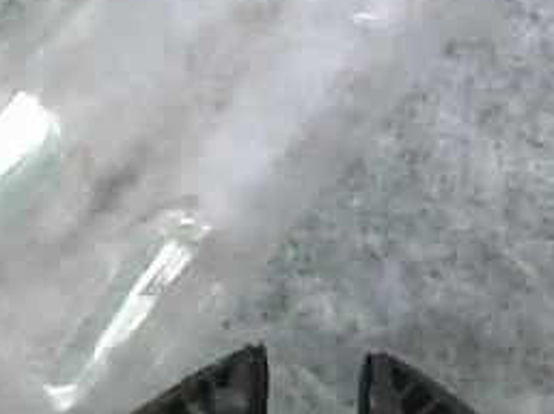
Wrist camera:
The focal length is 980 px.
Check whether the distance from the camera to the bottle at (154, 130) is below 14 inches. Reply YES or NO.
YES
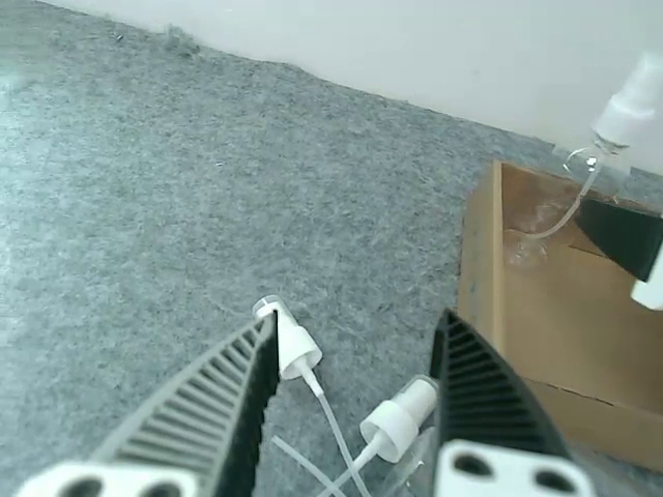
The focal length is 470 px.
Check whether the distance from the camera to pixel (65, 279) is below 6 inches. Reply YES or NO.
NO
